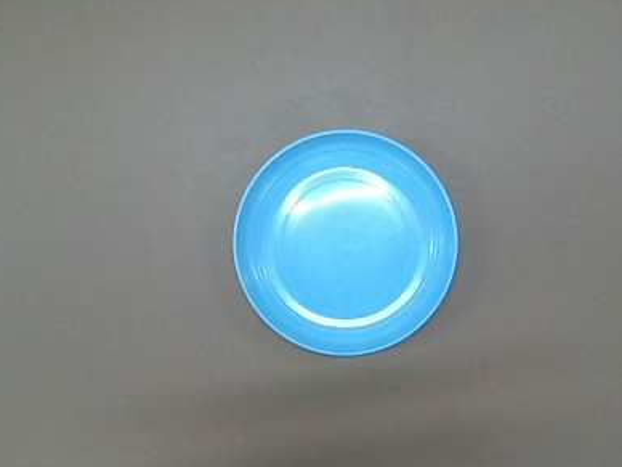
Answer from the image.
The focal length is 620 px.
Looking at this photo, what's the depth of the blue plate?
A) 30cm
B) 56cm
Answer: B
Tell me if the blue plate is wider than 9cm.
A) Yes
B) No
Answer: A
